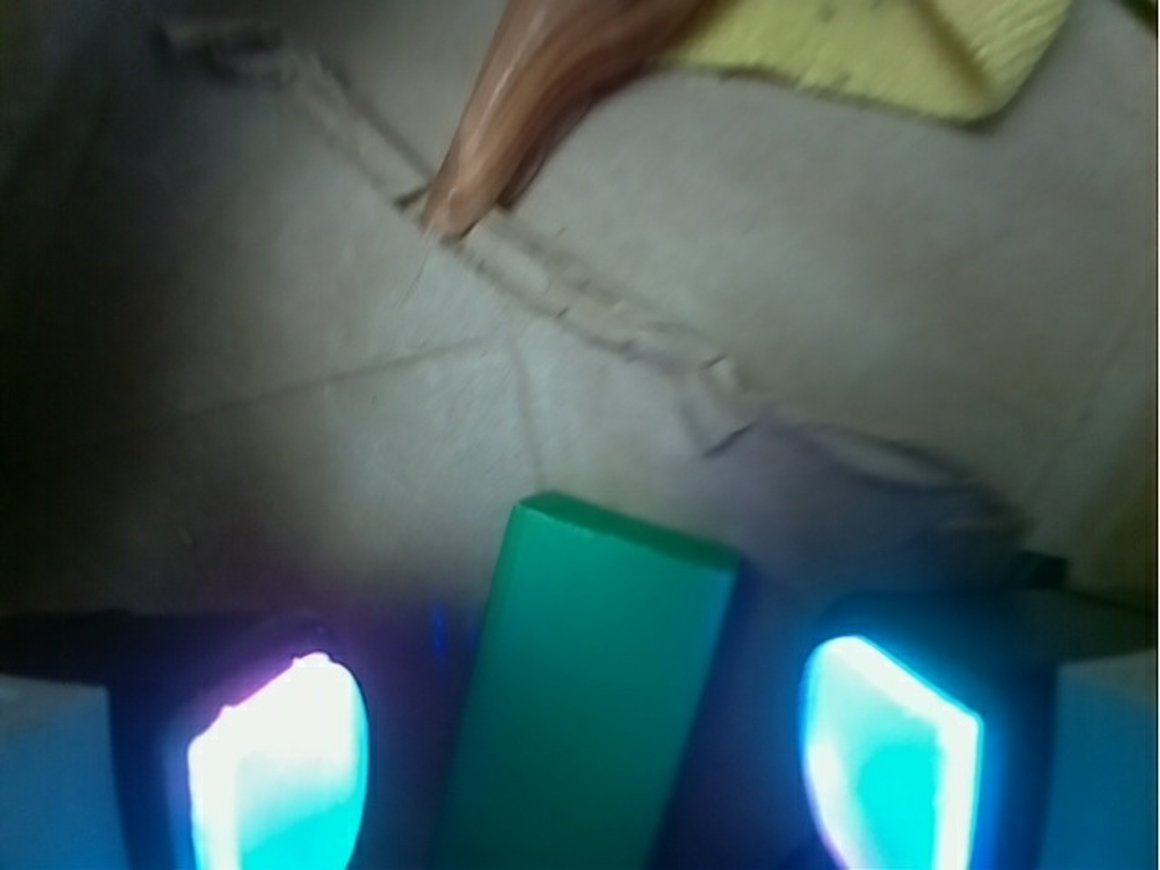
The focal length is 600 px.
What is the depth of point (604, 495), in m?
0.094
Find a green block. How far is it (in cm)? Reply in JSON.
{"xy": [597, 669], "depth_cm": 8.5}
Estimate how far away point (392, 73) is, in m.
0.098
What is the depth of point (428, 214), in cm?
9.4
